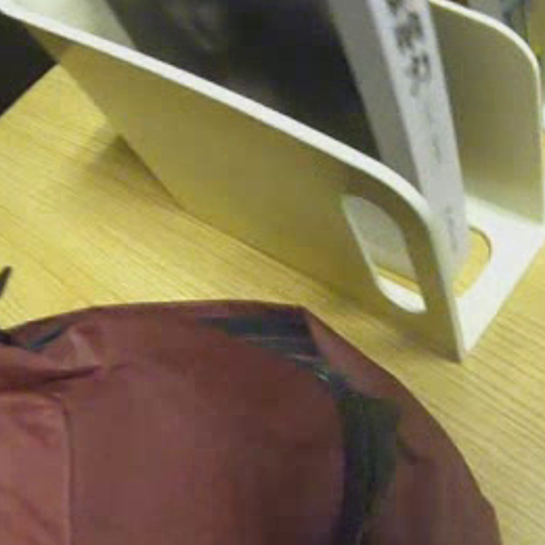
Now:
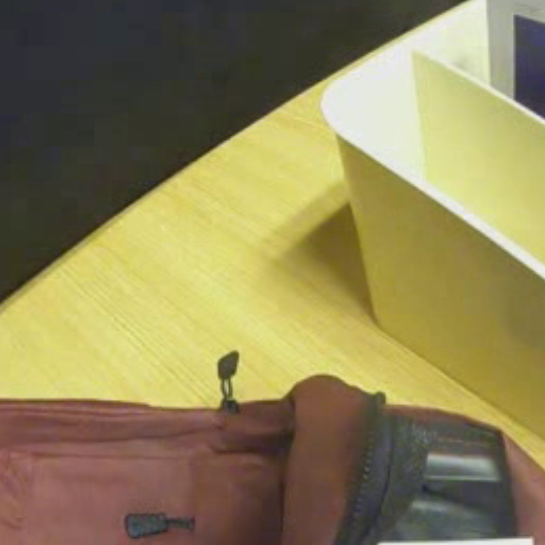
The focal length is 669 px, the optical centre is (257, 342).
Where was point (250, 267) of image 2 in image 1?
[68, 178]
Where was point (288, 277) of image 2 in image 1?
[102, 180]
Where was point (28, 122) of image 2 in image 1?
out of view
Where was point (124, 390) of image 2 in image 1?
out of view
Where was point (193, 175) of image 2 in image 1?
[21, 105]
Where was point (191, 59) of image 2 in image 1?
out of view
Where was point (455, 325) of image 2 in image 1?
[220, 191]
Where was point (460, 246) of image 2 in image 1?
[148, 93]
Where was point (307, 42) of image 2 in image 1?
out of view
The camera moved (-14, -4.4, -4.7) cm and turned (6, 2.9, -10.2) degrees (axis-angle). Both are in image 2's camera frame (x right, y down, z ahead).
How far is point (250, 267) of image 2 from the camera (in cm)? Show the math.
In image 1: (68, 178)
Lens distortion: too large to triangulate
Depth ≈ 52.7 cm
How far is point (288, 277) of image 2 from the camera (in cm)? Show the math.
In image 1: (102, 180)
Lens distortion: too large to triangulate
Depth ≈ 51.3 cm
